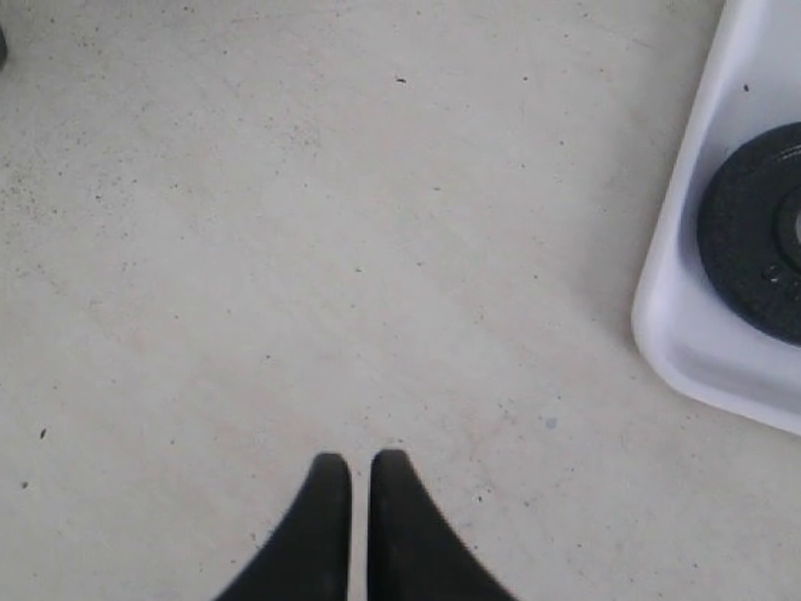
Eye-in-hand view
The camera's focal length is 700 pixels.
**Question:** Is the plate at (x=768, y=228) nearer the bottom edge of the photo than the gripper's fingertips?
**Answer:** no

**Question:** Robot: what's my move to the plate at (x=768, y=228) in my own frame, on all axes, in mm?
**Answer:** right by 163, then up by 5, then forward by 173

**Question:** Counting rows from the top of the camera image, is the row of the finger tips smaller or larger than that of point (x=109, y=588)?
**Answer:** smaller

